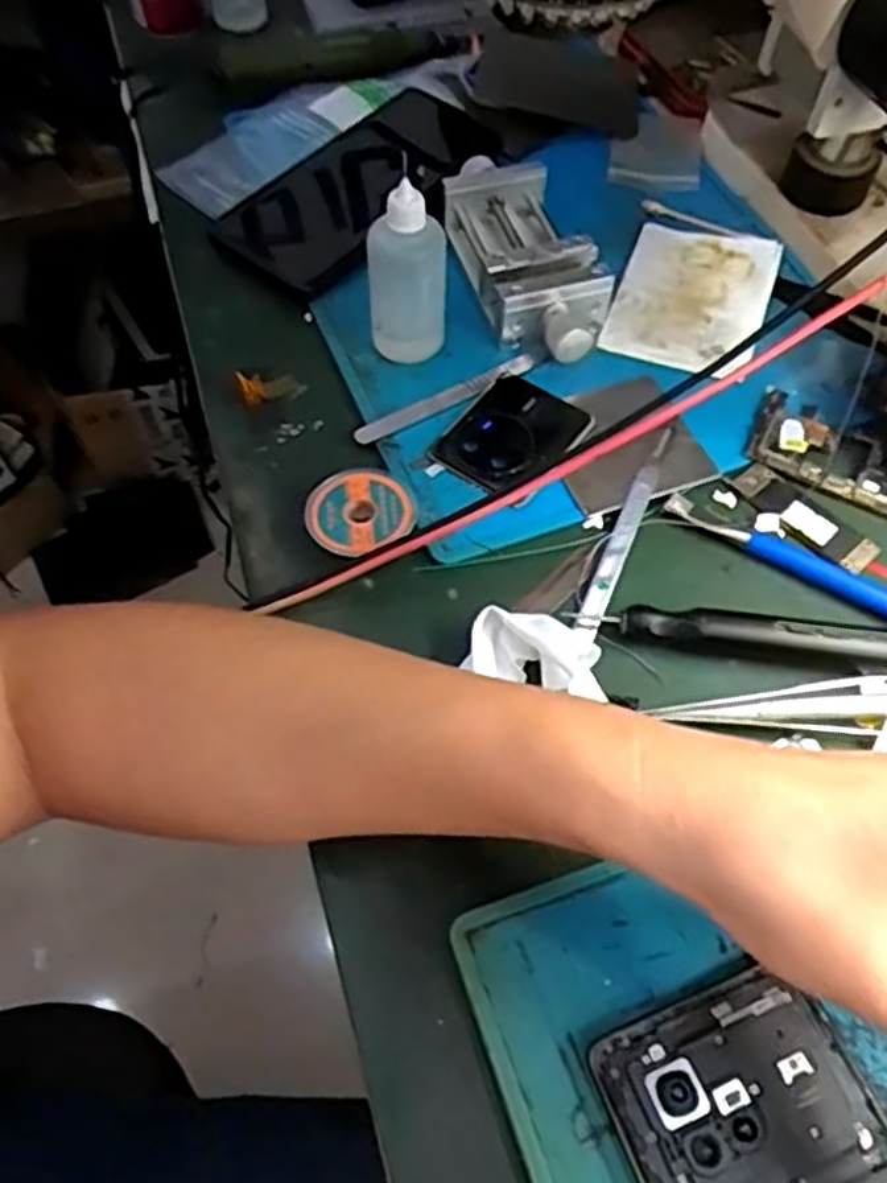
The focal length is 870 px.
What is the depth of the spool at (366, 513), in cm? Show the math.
Edge pixels: (303, 513), (416, 513)
True size ≈ 4.7 cm
Size in pixels = 416 - 303 = 113 px
Distance from the camera = focal length * true size / size in pixels = 870 * 4.7 / 113 = 36.2 cm
